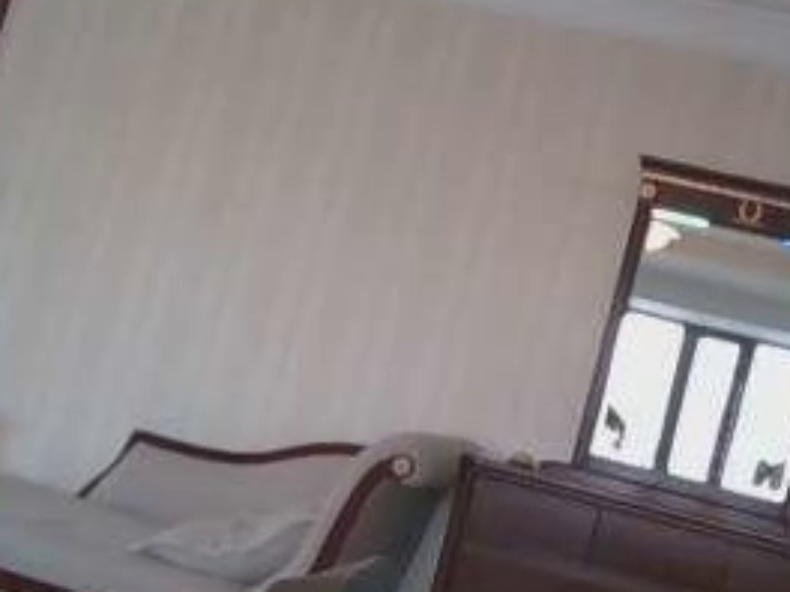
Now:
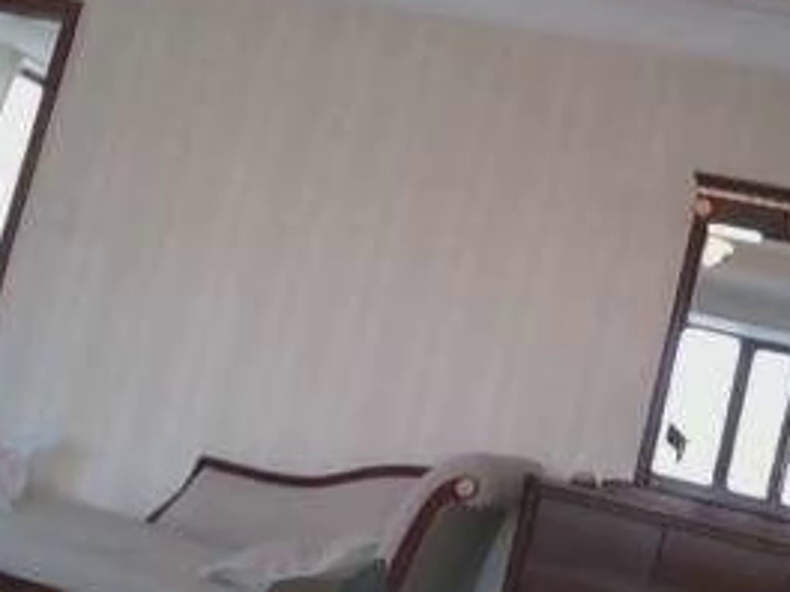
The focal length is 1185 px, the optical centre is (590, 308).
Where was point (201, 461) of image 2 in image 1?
[135, 436]
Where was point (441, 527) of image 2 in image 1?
[376, 505]
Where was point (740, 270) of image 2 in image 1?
[683, 256]
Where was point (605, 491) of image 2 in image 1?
[544, 473]
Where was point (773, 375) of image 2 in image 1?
[716, 361]
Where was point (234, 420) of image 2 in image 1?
[169, 395]
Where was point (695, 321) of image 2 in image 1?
[637, 305]
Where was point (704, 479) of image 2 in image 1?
[644, 463]
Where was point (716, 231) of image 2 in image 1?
[660, 216]
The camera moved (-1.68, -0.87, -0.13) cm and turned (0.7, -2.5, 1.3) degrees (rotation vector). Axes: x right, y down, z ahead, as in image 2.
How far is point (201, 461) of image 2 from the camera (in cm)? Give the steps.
In image 1: (135, 436)
Lens distortion: small
With the camera's turn undone = (135, 436) rotated by (-0.7, 2.5, -1.3) degrees = (196, 458)
Disparity in x = 196 - 201 = -5 px, too small to triangulate
Depth ≈ 379.9 cm
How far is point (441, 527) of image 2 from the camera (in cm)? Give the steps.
In image 1: (376, 505)
Lens distortion: small
With the camera's turn undone = (376, 505) rotated by (-0.7, 2.5, -1.3) degrees = (433, 523)
Disparity in x = 433 - 441 = -8 px, too small to triangulate
Depth ≈ 308.9 cm
